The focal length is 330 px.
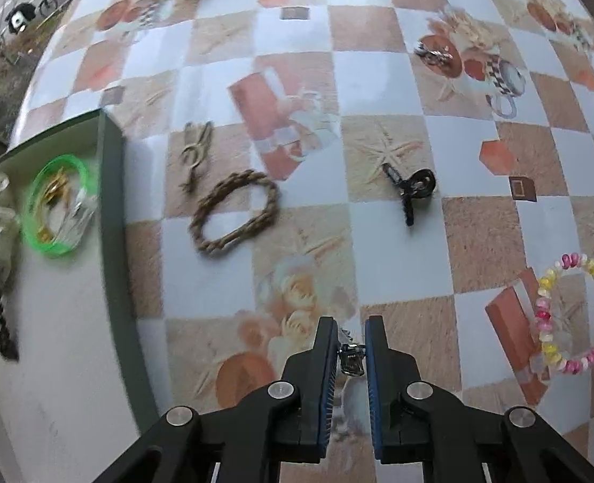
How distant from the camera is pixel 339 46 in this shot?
0.239m

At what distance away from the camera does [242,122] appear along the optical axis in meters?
0.227

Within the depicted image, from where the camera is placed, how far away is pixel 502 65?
232 millimetres

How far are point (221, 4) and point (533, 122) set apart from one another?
0.313m

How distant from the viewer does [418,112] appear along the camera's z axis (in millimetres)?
223

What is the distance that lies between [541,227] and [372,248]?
5.45 inches

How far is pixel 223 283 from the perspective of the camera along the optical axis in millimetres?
205

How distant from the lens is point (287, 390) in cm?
8.0

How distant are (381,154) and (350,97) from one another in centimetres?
5.2

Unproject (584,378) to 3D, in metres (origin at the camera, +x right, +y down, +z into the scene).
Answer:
(0.227, 0.114, 0.173)

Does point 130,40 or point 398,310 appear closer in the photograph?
point 398,310

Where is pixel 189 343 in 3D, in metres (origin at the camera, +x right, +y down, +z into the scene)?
(-0.071, 0.065, 0.199)

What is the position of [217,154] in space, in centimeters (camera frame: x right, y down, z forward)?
(-5.8, -6.0, 22.3)

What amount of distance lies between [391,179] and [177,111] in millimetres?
170

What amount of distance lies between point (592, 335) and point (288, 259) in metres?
0.253

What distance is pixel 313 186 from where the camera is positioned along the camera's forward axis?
215 millimetres

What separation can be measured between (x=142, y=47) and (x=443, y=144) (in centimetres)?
28.3

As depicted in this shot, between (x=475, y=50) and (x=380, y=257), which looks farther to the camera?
(x=475, y=50)

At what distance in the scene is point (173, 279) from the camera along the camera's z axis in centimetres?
20.7

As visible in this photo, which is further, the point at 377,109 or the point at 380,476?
the point at 377,109

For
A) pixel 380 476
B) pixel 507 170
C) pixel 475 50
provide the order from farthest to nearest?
pixel 475 50
pixel 507 170
pixel 380 476

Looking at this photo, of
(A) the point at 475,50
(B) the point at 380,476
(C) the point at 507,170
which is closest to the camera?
(B) the point at 380,476

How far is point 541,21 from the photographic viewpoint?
24.7 cm
